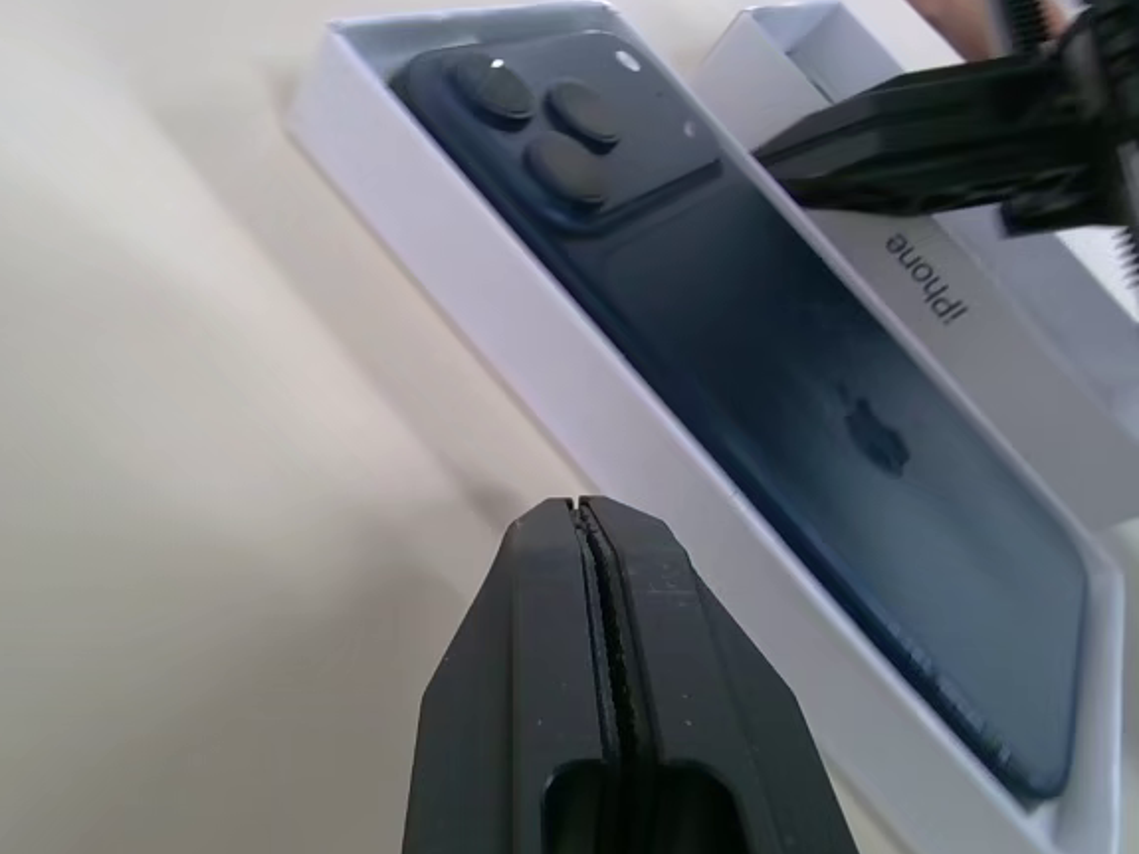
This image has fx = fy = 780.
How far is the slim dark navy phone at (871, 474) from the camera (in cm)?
13.2
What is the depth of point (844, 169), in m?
0.183
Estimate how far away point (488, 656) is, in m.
0.067
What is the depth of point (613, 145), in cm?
13.8
